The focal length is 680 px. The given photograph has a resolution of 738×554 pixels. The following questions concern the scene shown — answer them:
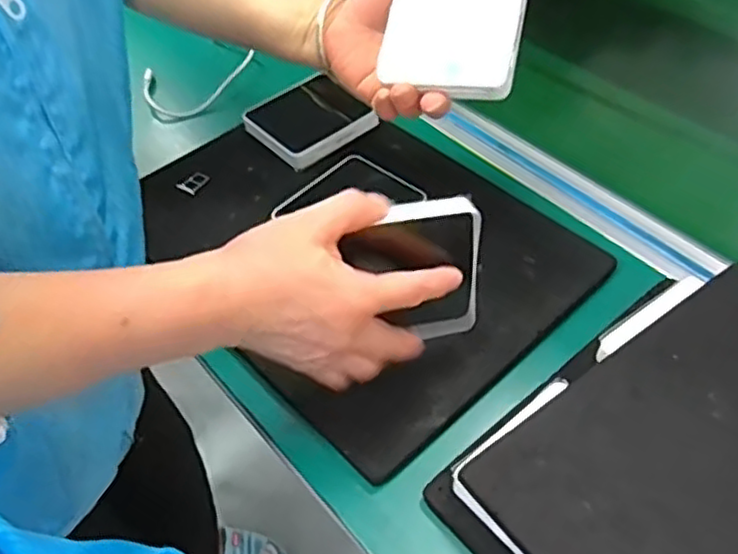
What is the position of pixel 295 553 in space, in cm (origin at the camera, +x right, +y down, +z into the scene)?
(-11.9, 45.2, 109.7)

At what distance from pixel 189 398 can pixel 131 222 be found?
2.840ft

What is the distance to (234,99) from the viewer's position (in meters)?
0.695

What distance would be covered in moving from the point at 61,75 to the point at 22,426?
0.207 metres

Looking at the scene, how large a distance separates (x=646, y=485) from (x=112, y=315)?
0.283 meters

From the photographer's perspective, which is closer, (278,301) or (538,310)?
(278,301)

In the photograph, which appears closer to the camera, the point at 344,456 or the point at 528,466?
the point at 528,466

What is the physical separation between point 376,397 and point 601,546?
166 mm

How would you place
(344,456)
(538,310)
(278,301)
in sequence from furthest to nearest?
(538,310)
(344,456)
(278,301)

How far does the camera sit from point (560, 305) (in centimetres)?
47.7

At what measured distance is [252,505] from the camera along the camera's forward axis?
3.870 ft

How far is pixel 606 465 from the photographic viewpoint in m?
0.365

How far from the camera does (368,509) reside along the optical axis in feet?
1.318

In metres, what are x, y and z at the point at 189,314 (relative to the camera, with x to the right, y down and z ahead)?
(-0.084, 0.018, 0.323)

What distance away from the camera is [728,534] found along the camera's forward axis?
332mm

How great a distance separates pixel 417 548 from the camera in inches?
15.23

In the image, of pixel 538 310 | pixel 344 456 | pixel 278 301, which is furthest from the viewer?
pixel 538 310

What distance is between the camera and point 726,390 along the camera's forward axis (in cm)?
38.8

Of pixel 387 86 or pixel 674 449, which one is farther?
pixel 387 86

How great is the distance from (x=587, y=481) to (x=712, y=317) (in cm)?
14.7

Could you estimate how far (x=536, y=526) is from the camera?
347 millimetres

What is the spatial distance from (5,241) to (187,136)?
330 millimetres

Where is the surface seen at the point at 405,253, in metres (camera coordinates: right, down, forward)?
(0.021, -0.013, 0.384)
